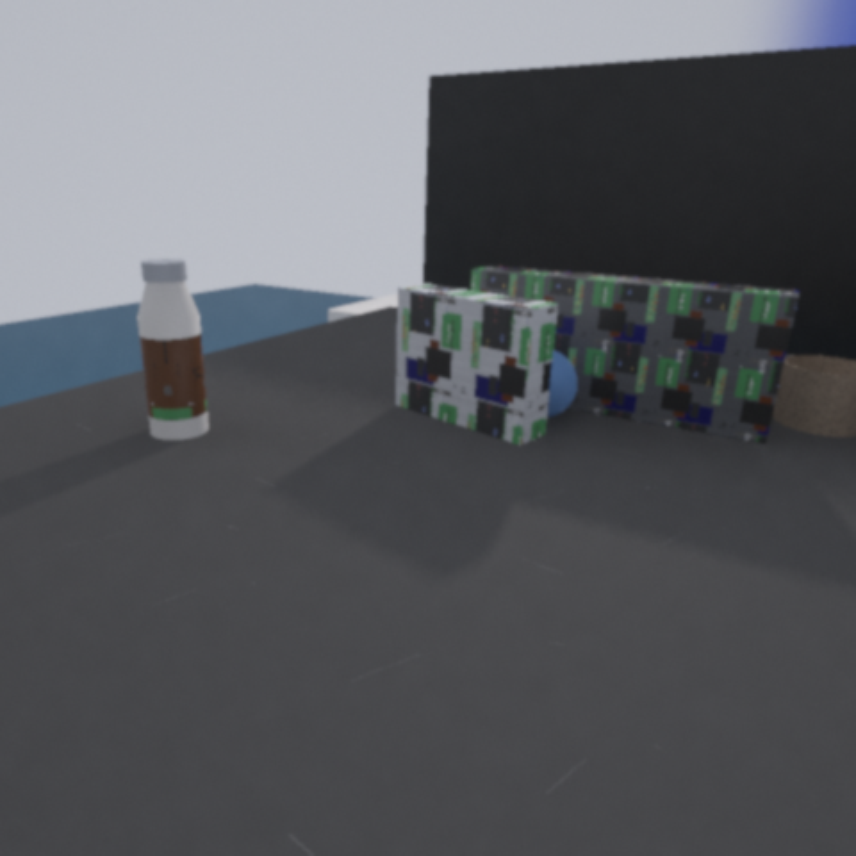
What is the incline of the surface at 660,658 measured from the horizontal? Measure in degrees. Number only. 0
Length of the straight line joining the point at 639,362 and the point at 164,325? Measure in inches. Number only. 14.3
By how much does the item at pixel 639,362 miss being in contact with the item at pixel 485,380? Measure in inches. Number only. 1.9
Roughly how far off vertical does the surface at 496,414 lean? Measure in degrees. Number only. 0
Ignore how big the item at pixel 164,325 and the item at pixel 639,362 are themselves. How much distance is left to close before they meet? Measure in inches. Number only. 9.3
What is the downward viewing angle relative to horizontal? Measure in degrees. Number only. 20
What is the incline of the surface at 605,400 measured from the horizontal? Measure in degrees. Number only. 90
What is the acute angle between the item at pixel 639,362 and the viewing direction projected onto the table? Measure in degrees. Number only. 63
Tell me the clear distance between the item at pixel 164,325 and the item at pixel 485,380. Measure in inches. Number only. 6.2
